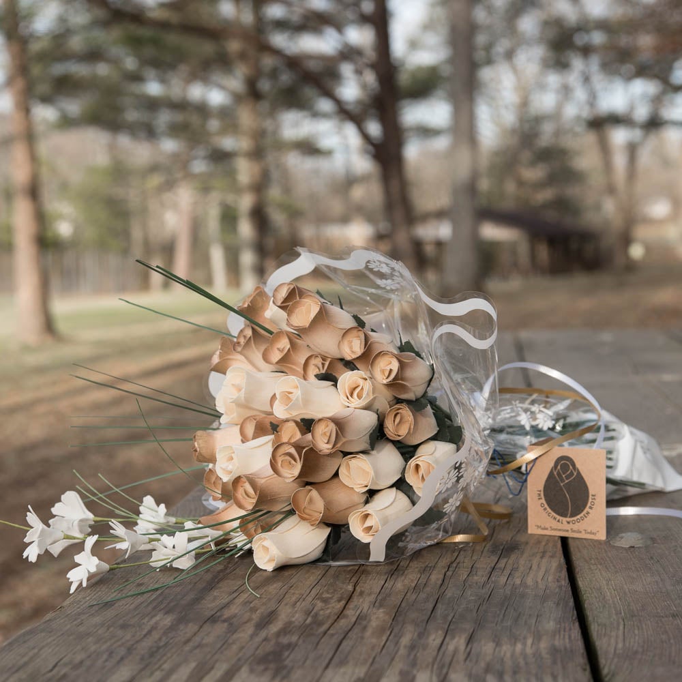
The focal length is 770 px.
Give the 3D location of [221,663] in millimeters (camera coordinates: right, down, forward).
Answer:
(-101, 273, 654)

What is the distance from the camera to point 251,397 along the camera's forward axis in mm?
908

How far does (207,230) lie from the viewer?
92.6ft

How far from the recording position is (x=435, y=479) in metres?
0.85

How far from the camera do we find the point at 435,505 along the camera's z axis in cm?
93

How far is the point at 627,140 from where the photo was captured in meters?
22.1

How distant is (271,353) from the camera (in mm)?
929

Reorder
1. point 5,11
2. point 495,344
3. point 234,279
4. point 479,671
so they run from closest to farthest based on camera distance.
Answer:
point 479,671 < point 495,344 < point 5,11 < point 234,279

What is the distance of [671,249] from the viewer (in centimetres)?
3938

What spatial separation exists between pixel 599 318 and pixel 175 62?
7762 millimetres

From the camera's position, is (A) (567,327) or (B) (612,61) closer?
(A) (567,327)

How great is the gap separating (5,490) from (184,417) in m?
1.71

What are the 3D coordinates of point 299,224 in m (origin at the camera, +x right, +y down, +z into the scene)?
(-1.74, -4.91, 32.59)

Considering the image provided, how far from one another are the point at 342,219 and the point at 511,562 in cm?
3474

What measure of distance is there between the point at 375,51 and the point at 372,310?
32.4 ft

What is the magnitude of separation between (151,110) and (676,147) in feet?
112

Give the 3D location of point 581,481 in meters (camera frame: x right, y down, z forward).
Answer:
(0.31, 0.18, 1.01)

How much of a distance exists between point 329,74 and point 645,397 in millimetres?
10818

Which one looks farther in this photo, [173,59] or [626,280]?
[626,280]

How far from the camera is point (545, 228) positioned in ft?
88.4

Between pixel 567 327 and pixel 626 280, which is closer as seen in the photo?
pixel 567 327

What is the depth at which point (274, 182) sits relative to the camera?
81.6 feet

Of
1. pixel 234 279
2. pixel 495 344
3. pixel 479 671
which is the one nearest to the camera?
pixel 479 671
